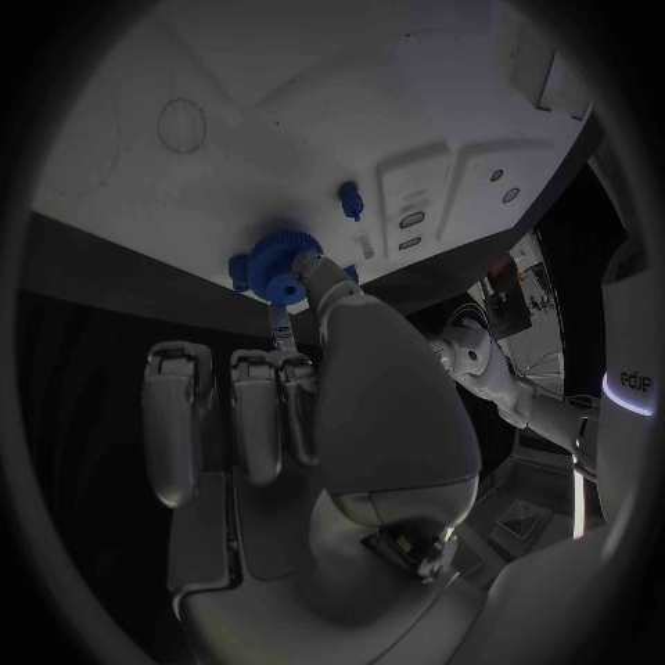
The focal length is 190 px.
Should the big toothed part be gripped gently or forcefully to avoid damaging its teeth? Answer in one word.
Gently

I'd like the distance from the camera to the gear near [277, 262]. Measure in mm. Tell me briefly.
Close to 131 millimetres.

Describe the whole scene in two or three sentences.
A grey robotic hand reaches toward a pale work surface and holds a large blue gear between its fingers. Smaller blue parts are nearby, and the surface has recessed or raised panels with small slots and holes. A robot arm and part of a pale robot body are visible on the right, and the fisheye view is dark around the edges.

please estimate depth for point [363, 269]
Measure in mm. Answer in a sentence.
I'd say 233 millimetres.

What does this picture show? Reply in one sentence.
It shows a robotic hand gripping a blue gear at the edge of a pale surface, with other small blue parts close by.

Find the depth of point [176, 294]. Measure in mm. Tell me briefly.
160 millimetres or so.

